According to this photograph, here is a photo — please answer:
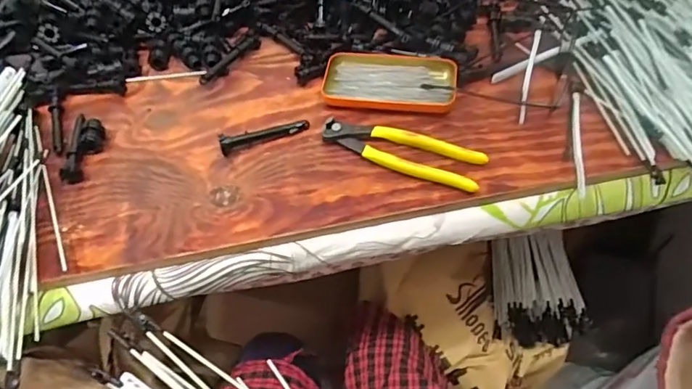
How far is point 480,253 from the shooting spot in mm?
795

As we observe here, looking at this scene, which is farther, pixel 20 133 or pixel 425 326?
pixel 425 326

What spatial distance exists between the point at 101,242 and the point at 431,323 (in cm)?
47.0

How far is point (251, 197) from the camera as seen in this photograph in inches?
18.76

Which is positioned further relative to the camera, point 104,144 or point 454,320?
point 454,320

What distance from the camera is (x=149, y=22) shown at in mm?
599

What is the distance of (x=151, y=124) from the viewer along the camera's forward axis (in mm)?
543

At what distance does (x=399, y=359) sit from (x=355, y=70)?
0.358 metres

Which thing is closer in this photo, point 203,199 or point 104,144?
point 203,199

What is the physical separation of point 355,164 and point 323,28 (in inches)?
8.47

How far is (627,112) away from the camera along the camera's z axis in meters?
0.496

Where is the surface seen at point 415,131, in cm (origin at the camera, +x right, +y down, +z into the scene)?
(7.2, -6.5, 50.3)

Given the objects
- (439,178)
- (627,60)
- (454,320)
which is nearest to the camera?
(439,178)

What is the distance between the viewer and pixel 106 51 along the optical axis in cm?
57.6

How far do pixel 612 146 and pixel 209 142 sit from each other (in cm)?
41.2

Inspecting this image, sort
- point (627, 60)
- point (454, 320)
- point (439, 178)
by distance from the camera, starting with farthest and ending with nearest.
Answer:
1. point (454, 320)
2. point (627, 60)
3. point (439, 178)

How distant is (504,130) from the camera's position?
0.507 m

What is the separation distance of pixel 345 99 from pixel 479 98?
5.81 inches

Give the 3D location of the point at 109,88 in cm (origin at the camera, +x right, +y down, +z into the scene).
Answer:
(-27.4, -12.3, 56.3)

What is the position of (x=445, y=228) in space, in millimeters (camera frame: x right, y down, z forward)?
(96, 33, 467)

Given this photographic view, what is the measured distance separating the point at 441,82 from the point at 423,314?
355mm

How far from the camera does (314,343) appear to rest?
80.9 cm

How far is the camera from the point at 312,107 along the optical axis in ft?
1.791
